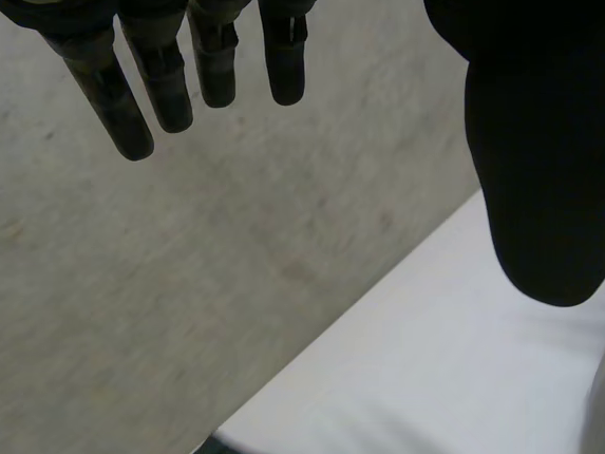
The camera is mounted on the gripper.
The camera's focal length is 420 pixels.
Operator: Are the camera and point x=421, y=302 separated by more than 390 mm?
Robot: Yes
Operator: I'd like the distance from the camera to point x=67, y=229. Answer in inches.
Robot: 22.9 in
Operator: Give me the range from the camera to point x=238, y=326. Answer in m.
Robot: 0.642 m
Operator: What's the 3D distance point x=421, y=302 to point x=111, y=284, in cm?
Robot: 43.5 cm
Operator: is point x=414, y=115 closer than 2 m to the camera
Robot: Yes
